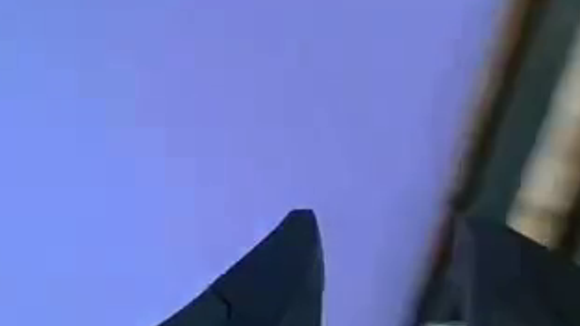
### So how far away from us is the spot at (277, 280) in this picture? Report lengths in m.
~0.077 m

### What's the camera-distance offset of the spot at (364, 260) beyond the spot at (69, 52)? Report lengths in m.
~0.047 m

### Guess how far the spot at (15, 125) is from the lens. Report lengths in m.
~0.222 m

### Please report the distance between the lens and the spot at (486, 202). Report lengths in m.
~0.248 m

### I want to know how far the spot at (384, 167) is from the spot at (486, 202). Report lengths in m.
~0.046 m

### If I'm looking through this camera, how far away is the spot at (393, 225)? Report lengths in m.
~0.256 m

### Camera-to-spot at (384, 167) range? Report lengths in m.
~0.246 m

